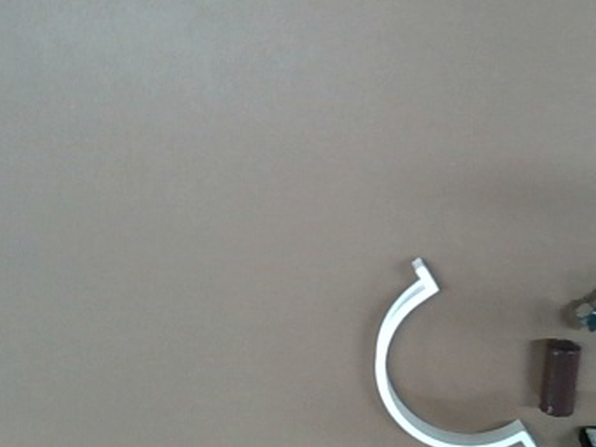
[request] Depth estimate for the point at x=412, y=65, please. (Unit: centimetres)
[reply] That's 53.3 cm.
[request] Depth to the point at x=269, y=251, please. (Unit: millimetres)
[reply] Estimated at 574 mm.
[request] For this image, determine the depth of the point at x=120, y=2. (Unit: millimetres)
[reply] It's 551 mm away.
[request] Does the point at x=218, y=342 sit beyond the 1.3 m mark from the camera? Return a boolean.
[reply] false
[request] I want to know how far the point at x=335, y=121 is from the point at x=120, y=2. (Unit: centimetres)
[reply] About 18.5 cm.
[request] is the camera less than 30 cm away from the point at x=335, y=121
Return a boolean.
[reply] false
